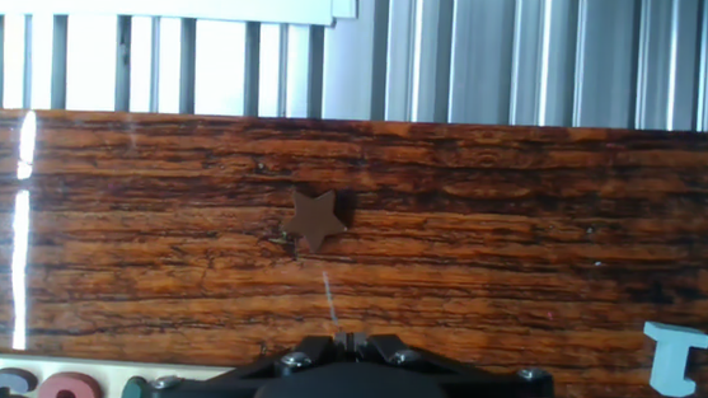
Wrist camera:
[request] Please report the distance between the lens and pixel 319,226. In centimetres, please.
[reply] Maybe 34.6 centimetres.
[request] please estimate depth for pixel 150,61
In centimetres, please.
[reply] Approximately 35.8 centimetres.
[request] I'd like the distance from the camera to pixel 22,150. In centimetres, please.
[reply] 36.2 centimetres.
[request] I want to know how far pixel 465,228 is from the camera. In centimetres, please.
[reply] Depth: 36.1 centimetres.
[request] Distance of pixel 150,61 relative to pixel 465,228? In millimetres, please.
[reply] roughly 223 millimetres
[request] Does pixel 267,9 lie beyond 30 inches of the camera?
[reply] No
